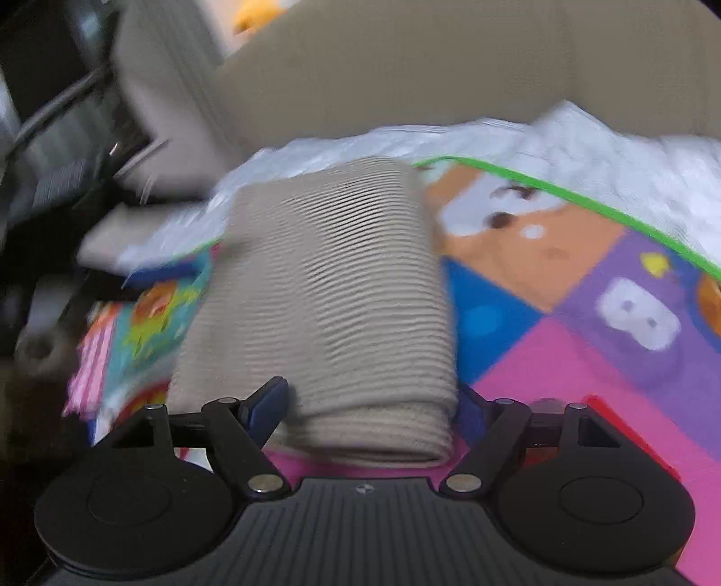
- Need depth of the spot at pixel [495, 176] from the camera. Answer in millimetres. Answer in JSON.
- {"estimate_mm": 285}
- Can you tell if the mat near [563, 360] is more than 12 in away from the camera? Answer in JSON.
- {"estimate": false}
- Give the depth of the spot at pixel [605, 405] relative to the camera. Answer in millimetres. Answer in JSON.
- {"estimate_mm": 121}
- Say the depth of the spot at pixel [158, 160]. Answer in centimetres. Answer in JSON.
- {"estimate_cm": 131.5}
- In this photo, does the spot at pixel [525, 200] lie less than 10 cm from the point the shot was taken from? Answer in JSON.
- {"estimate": false}
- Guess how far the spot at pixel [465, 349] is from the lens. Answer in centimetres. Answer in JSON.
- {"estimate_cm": 17.4}
